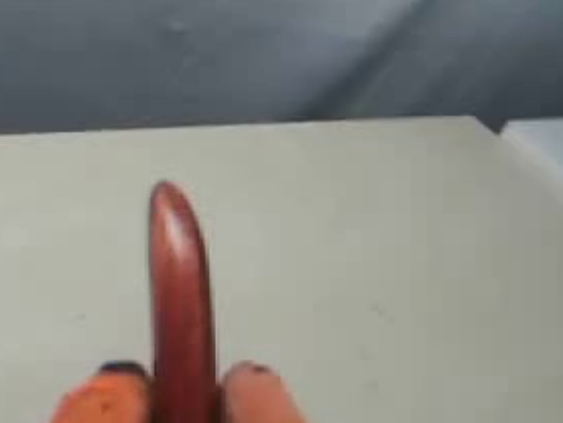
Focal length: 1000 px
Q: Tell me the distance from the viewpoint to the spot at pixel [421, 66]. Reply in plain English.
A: Approximately 109.3 cm.
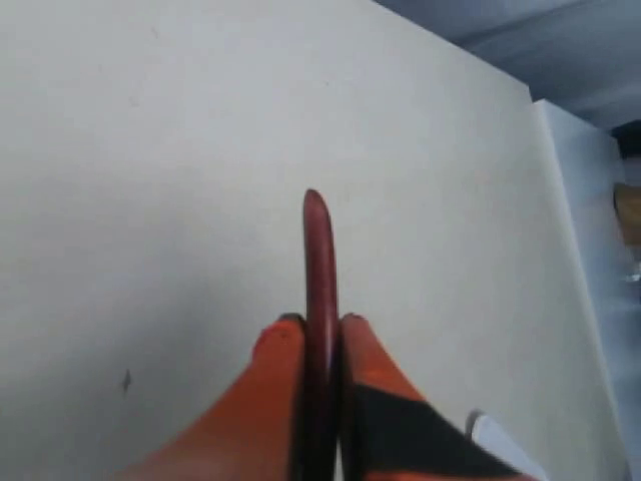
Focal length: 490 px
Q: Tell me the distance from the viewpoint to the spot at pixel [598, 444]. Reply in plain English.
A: Approximately 74.8 cm.
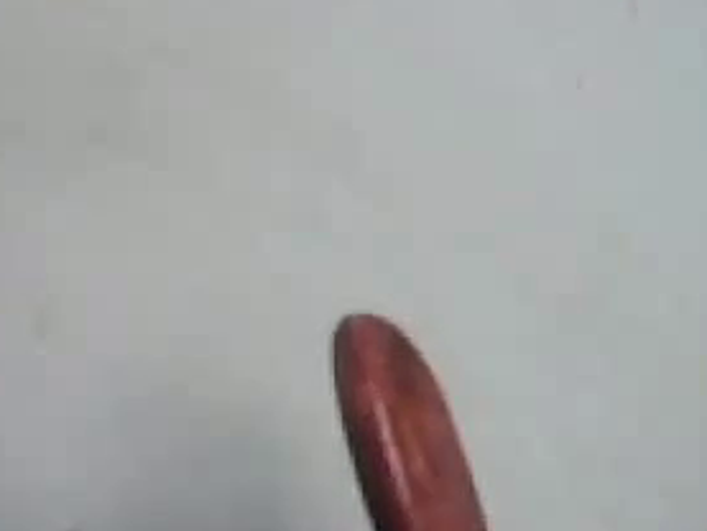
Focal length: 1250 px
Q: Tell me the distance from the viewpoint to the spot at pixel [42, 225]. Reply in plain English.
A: Approximately 16.8 cm.
